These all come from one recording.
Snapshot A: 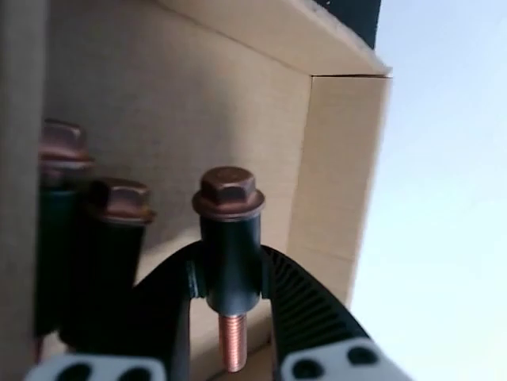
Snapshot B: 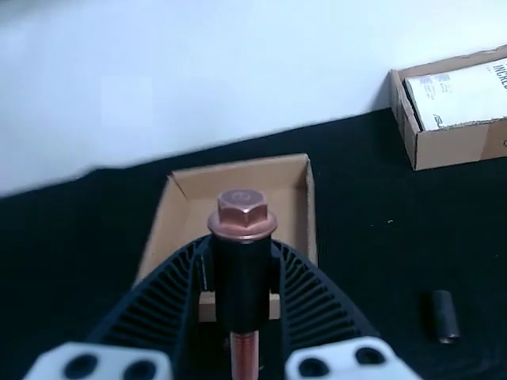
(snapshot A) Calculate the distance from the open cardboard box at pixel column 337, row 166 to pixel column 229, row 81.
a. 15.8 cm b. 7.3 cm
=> b
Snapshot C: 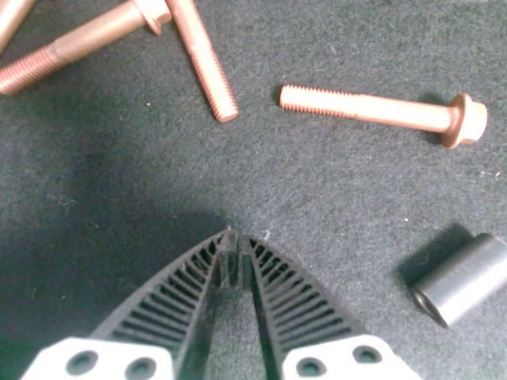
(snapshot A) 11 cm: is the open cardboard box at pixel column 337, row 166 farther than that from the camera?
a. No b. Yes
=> b
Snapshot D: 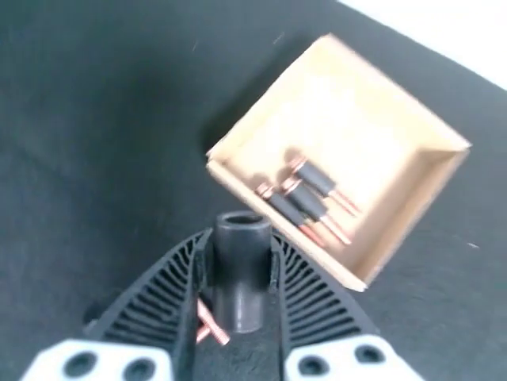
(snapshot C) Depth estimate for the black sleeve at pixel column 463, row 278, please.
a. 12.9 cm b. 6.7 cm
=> a
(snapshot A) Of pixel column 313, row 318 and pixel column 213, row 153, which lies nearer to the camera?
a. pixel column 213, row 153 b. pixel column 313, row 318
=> b
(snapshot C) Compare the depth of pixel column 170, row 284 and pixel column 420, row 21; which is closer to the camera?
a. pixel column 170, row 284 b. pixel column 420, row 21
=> a
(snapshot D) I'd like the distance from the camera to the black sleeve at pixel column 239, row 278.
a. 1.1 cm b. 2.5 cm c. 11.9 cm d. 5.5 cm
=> c
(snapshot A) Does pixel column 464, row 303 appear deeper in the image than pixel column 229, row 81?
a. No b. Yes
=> b
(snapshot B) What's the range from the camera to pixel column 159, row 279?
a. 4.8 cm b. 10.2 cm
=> b
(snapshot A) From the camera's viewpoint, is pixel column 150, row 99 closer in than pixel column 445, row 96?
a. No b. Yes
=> b
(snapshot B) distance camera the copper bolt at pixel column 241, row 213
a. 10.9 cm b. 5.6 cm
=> a
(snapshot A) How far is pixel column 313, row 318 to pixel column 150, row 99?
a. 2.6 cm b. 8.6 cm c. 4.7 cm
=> b
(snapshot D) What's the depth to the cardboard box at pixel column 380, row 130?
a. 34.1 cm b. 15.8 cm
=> a
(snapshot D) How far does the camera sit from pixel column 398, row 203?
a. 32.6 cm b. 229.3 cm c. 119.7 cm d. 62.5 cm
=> a
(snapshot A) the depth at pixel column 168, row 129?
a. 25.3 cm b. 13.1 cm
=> b
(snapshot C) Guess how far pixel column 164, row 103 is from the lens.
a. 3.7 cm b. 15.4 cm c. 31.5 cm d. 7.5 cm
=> b
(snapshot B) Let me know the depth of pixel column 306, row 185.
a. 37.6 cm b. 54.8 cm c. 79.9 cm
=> a
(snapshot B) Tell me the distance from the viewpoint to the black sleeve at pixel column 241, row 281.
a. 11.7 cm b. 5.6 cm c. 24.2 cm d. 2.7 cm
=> a
